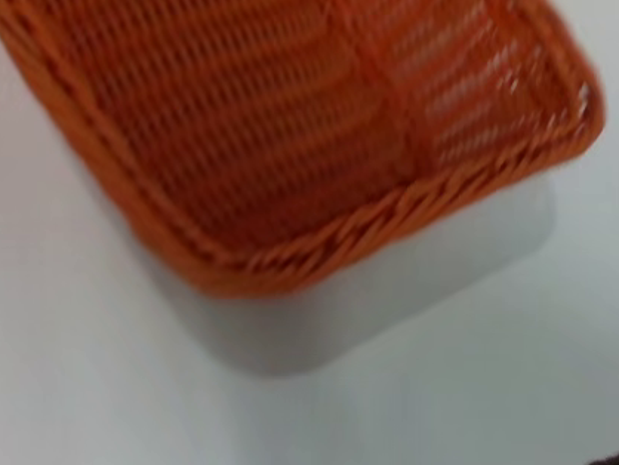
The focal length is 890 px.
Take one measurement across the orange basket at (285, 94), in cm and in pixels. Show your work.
Physical size ≈ 21.8 cm
Edge pixels: (46, 108), (603, 108)
Size in pixels = 603 - 46 = 557 px
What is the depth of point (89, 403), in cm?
33.2
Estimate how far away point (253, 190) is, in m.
0.382
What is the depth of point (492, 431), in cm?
39.3
